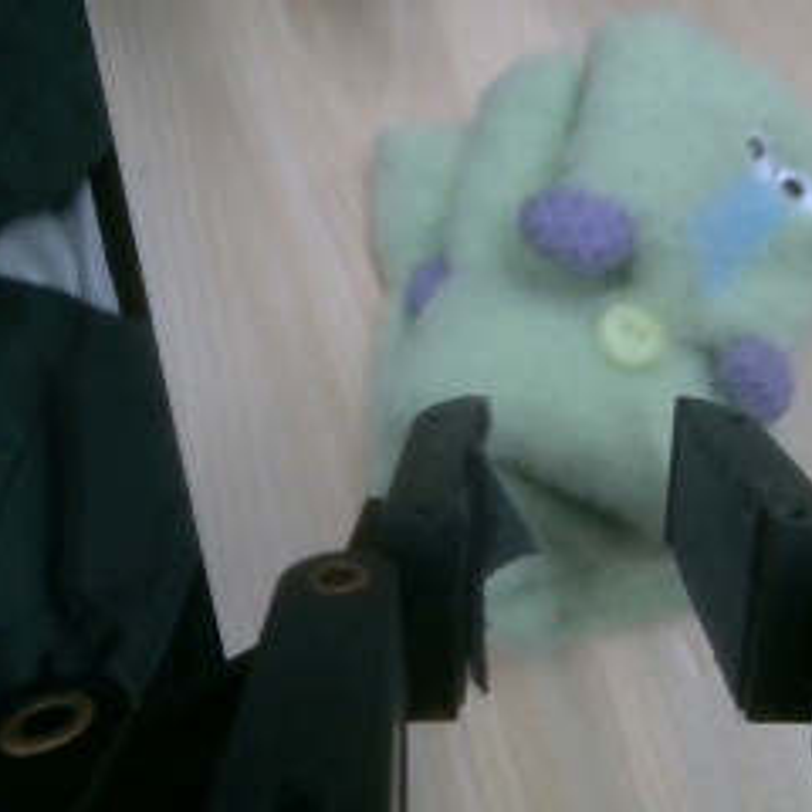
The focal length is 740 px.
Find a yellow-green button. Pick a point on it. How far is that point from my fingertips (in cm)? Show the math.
Where the fingertips would meet: pixel (567, 448), depth ≈ 11.2 cm
Yellow-green button: pixel (634, 333), depth ≈ 14.2 cm
Ahead = object depth - fingertip depth = 14.2 - 11.2 = 3.0 cm
Right of the fingertips ≈ 1.5 cm
Down from the fingertips ≈ -2.0 cm
Total distance = √(ahead² + right² + down²) = √(3.0² + 1.5² + (-2.0)²) = 3.9 cm
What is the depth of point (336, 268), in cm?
17.1
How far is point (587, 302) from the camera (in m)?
0.143
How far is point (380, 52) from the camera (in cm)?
18.2
